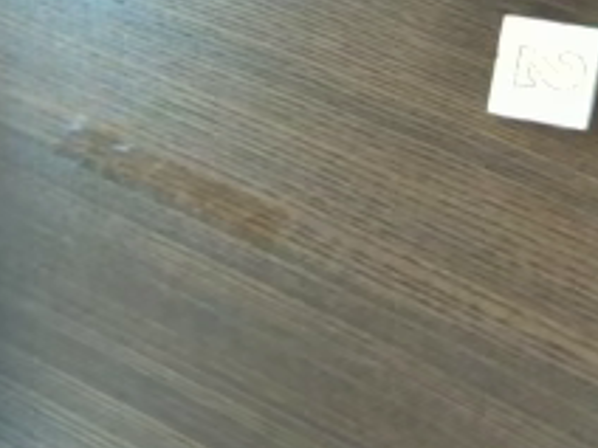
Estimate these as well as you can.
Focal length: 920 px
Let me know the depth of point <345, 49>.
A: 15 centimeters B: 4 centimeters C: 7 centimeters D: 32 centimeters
D
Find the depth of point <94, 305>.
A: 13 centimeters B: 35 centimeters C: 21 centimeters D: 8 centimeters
B
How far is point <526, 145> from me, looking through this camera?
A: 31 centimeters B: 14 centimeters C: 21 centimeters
A
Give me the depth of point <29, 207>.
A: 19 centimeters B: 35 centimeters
B
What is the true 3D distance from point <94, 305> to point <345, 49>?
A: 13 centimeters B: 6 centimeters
A
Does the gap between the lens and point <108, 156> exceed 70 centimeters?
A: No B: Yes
A
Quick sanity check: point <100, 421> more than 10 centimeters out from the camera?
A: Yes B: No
A
